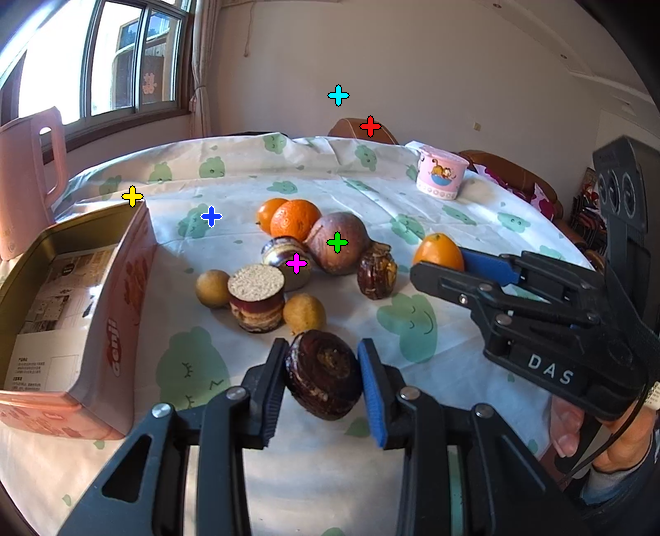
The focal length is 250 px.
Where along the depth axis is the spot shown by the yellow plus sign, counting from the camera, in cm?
28.0
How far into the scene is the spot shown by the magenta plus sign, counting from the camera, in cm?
16.8
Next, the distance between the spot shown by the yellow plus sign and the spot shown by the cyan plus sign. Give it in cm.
236.6
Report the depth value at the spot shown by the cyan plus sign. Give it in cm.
191.6
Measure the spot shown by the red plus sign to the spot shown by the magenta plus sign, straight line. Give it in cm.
148.2
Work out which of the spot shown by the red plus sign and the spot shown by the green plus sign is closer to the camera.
spot shown by the green plus sign
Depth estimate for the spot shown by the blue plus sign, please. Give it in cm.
25.7
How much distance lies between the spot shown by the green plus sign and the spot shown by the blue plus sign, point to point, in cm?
16.6
